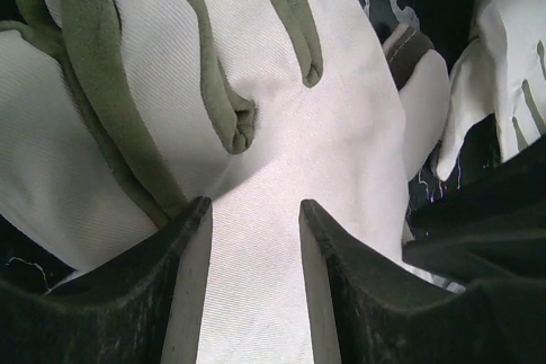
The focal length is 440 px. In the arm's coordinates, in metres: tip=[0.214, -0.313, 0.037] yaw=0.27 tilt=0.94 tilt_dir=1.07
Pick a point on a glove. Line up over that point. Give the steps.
Glove: at (525, 91)
Going straight down, the gripper lands at: (224, 195)
Error right in the picture ≈ 0.297 m
Error up in the picture ≈ 0.016 m
Picture right, in the arm's axes = (cos(yaw), sin(yaw)) = (cos(0.27), sin(0.27)) = (0.964, 0.267)
Picture up, in the arm's axes = (-sin(yaw), cos(yaw)) = (-0.267, 0.964)
Move = error right × picture right + error up × picture up = 0.297 × (0.964, 0.267) + 0.016 × (-0.267, 0.964) = (0.282, 0.095) m
New position = tip + move = (0.214, -0.313) + (0.282, 0.095) = (0.496, -0.218) m
Distance to move = √(0.282² + 0.095²) = 0.298 m
Lined up already (within 0.02 m)? 0.298 ≥ 0.02, so no
